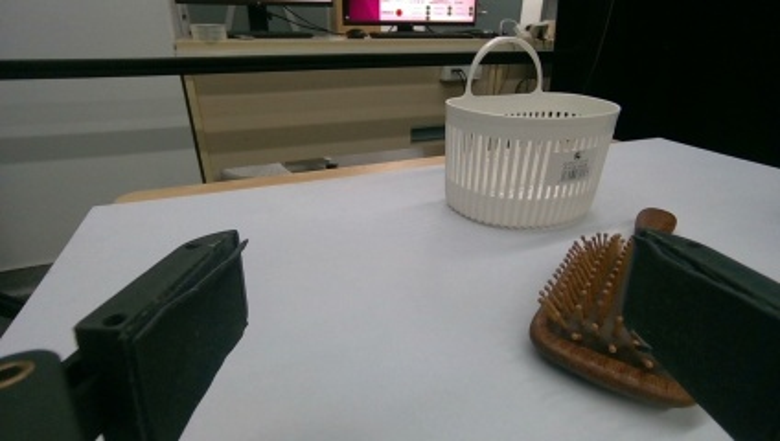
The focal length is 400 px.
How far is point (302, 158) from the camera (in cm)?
152.7
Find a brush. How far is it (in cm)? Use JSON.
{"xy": [584, 340], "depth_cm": 20.1}
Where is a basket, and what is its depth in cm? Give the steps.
Location: (527, 142)
Edges: (447, 115), (604, 161)
Span in pixels = sqrt((604 - 447)^2 + (161 - 115)^2) = 164 px
True span: about 14.2 cm
Distance from the camera = focal length * true span / span in pixels = 400 * 14.2 / 164 = 34.6 cm
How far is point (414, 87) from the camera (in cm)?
155.9
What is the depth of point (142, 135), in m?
1.252
